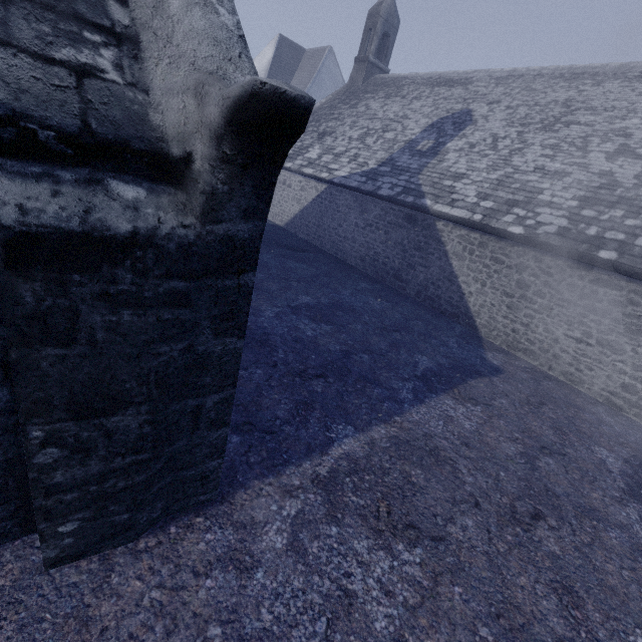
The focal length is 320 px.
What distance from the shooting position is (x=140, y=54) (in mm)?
1738

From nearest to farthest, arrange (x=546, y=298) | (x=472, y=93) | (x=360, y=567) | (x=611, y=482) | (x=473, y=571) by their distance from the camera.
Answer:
(x=360, y=567), (x=473, y=571), (x=611, y=482), (x=546, y=298), (x=472, y=93)

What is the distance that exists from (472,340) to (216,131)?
8.78 meters

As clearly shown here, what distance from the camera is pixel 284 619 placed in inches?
93.7

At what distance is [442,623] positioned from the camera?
8.59 ft

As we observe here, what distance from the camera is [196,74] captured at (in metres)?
1.64

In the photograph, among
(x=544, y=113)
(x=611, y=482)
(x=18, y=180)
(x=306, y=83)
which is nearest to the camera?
(x=18, y=180)

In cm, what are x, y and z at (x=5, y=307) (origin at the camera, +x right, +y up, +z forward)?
(-142, 6, 145)

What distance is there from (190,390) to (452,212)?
966 centimetres

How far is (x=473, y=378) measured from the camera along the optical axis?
6.76 m

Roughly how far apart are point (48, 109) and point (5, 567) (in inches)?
116

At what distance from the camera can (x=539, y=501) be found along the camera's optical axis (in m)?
4.11

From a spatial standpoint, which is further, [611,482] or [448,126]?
[448,126]

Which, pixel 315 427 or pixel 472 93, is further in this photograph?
pixel 472 93

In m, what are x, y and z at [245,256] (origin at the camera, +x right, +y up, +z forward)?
(-0.47, 0.41, 2.01)

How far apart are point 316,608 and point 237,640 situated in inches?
24.0

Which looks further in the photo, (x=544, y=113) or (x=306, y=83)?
(x=306, y=83)

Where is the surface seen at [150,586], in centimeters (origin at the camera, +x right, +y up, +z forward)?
(-125, -195, 235)

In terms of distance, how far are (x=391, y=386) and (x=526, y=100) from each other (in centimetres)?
1324

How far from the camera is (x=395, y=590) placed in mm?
2748

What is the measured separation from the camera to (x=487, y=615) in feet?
9.04

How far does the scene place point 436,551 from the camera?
315 centimetres

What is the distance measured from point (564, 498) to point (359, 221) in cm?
1070
